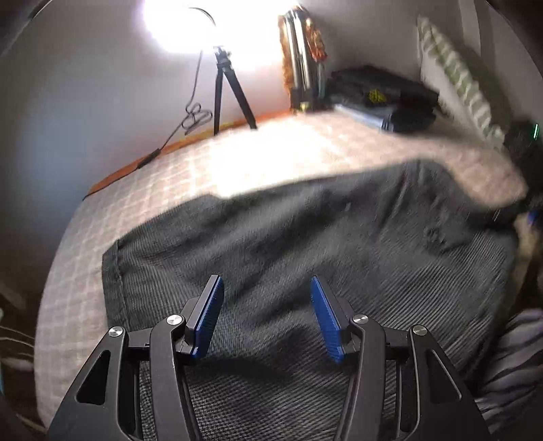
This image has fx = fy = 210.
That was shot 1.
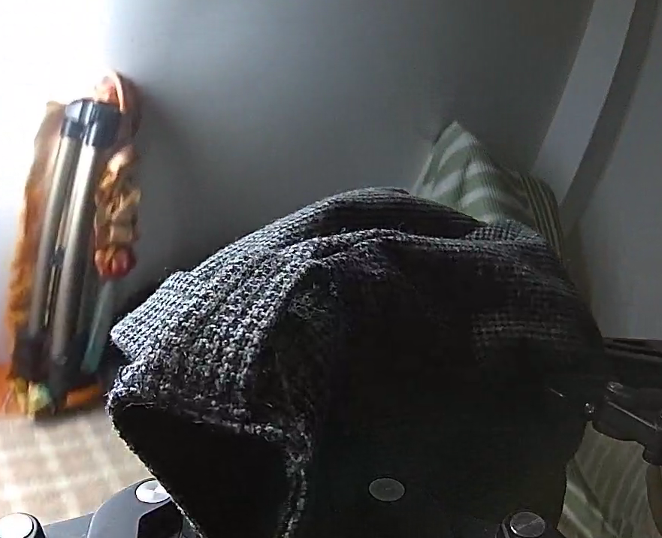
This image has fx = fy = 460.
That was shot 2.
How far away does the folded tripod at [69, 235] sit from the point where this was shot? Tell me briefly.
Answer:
About 341 mm from the camera.
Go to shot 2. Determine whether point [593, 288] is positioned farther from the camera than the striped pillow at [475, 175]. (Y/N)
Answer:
Y
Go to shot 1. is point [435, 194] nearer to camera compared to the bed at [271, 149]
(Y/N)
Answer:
Y
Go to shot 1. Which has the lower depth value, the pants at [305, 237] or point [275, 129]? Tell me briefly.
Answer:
The pants at [305, 237], it seems.
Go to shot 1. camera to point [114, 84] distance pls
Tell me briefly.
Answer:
Around 308 mm.
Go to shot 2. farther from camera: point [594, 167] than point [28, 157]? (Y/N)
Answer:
Y
